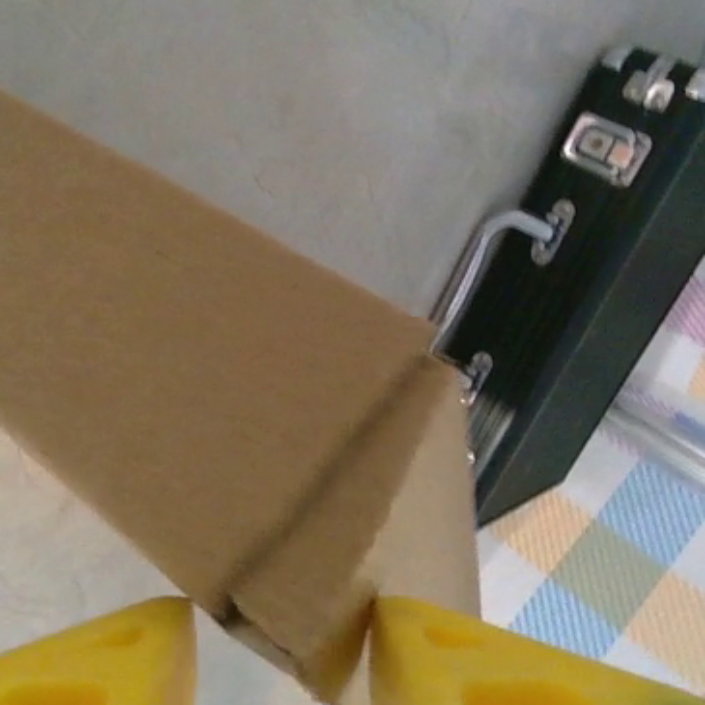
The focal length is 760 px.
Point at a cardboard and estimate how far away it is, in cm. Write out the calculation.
Position in the image: (259, 420)
Edges: (38, 456), (246, 226)
Apparent size = √((246 − 38)² + (456 − 226)²) = 310 px
Actual size ≈ 4.1 cm
Distance = focal length × actual size / apparent size = 760 × 4.1 / 310 = 10.1 cm
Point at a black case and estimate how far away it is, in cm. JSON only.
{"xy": [561, 317], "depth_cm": 41.2}
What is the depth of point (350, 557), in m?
0.088
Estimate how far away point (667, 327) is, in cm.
74.0
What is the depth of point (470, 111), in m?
0.338
